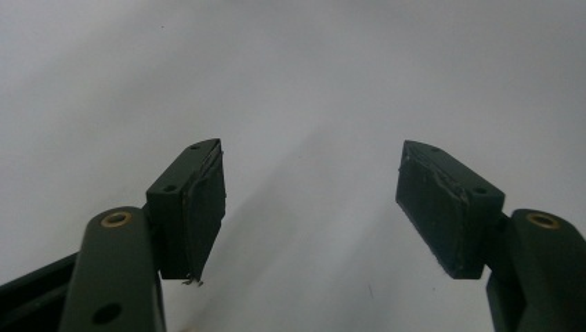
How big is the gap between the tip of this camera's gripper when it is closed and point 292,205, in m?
0.045

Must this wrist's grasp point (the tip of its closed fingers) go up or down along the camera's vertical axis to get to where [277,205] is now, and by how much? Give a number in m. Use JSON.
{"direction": "down", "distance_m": 0.023}

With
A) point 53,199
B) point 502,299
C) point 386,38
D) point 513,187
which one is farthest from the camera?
point 386,38

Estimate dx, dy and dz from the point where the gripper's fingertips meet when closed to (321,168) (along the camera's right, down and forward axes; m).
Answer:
(0.010, 0.006, 0.046)

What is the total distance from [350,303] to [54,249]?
12.9cm

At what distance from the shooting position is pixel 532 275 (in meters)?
0.056

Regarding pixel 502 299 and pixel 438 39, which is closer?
pixel 502 299

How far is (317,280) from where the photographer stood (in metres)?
0.135

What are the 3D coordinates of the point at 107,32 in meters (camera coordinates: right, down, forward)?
(-0.103, -0.074, 0.165)

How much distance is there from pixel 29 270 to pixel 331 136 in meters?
0.146

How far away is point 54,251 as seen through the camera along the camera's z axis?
0.126m

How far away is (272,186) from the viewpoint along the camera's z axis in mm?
148

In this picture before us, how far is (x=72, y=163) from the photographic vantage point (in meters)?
0.139

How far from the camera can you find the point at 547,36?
208 millimetres

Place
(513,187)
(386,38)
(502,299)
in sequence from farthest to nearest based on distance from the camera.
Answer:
(386,38) > (513,187) > (502,299)

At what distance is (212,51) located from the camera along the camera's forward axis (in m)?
0.169

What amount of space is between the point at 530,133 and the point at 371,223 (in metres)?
0.118

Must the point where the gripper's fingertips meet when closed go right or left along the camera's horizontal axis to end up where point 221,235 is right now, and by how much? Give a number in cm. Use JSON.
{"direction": "left", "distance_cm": 3.7}

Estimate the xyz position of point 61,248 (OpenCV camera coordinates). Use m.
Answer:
(-0.098, 0.035, 0.126)

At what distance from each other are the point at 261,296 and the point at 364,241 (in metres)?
0.054

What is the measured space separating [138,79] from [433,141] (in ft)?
0.537

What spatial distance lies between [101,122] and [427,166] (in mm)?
148

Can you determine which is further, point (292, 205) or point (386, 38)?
point (386, 38)

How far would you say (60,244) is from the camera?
127mm

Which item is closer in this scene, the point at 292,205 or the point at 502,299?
the point at 502,299

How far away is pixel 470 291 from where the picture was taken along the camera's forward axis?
0.467 ft

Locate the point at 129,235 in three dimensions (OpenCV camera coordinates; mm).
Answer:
(-37, 16, 68)
